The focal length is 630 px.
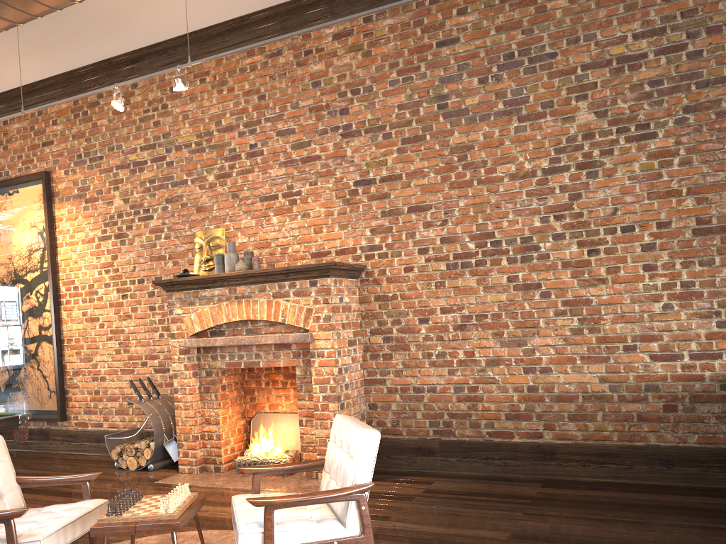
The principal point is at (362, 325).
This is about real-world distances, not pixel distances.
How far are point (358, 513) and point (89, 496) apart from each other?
1.70m

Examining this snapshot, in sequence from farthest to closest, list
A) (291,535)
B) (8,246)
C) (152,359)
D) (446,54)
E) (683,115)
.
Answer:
(8,246), (152,359), (446,54), (683,115), (291,535)

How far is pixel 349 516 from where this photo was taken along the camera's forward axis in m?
3.10

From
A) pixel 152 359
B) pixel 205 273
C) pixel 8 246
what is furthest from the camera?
pixel 8 246

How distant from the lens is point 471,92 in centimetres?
534

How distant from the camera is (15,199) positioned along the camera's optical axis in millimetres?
7763

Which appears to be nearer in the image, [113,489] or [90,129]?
[113,489]

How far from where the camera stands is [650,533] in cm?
382

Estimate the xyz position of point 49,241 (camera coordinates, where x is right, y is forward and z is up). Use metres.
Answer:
(-3.73, 7.48, 1.00)

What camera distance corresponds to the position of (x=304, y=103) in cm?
603

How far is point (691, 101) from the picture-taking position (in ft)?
15.2

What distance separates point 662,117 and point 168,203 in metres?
4.82

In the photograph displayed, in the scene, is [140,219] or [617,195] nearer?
[617,195]

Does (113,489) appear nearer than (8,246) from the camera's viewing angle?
Yes

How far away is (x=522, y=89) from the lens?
5.15 metres

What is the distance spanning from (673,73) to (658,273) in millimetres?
1486

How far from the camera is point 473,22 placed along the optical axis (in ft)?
17.4

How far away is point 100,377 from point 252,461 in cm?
256

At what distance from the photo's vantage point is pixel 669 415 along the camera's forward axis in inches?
188

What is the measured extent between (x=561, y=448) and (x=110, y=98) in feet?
19.8

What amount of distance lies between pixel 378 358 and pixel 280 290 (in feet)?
3.56

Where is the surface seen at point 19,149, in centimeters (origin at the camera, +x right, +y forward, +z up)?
(-424, 776, 217)

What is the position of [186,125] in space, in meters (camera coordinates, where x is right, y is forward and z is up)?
(-1.86, 6.64, 2.12)
